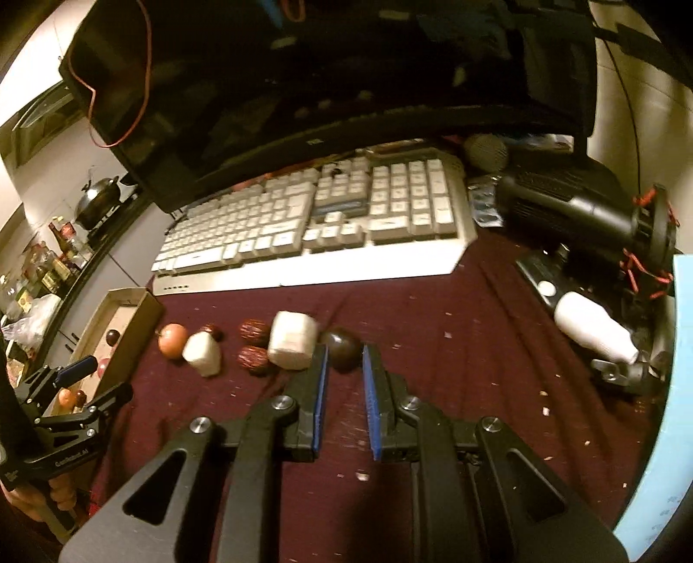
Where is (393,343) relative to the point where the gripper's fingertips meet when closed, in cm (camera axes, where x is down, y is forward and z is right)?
(-0.1, 3.3, 3.0)

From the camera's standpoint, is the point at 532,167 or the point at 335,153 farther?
the point at 335,153

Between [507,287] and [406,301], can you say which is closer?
[507,287]

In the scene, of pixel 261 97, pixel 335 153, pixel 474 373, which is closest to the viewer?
pixel 474 373

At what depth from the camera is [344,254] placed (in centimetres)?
22.6

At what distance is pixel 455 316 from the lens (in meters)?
0.158

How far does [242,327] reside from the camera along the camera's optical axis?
194 millimetres

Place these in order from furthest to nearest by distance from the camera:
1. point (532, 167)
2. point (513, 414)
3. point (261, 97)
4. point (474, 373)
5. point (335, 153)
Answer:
1. point (335, 153)
2. point (261, 97)
3. point (532, 167)
4. point (474, 373)
5. point (513, 414)

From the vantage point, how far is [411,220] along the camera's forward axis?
0.204 metres

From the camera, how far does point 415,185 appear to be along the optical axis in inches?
8.64

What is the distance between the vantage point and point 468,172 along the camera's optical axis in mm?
245

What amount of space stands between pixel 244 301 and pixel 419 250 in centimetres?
16.2

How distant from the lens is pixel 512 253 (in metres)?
0.164

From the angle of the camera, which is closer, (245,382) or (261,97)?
(245,382)

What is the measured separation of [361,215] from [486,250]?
0.113m

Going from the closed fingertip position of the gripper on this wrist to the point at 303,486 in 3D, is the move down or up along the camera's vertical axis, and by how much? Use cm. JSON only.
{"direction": "down", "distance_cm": 7.6}

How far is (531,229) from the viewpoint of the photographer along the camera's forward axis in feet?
0.497

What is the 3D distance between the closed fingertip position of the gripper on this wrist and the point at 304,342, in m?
0.040

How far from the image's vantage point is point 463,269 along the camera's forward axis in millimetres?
179

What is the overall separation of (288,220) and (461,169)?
183 mm

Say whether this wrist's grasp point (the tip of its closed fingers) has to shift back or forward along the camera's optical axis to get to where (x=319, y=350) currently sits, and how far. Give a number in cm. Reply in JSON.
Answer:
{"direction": "back", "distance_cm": 3.0}

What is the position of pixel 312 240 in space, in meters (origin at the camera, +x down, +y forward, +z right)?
(-0.040, 0.228, -0.027)

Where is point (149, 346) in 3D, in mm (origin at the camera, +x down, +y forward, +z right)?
(71, 247, -228)

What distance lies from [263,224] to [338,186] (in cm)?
8.9

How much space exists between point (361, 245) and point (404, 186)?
6.9 cm

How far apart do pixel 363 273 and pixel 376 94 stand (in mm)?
185

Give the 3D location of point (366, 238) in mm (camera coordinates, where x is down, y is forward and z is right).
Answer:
(-40, 224, 20)
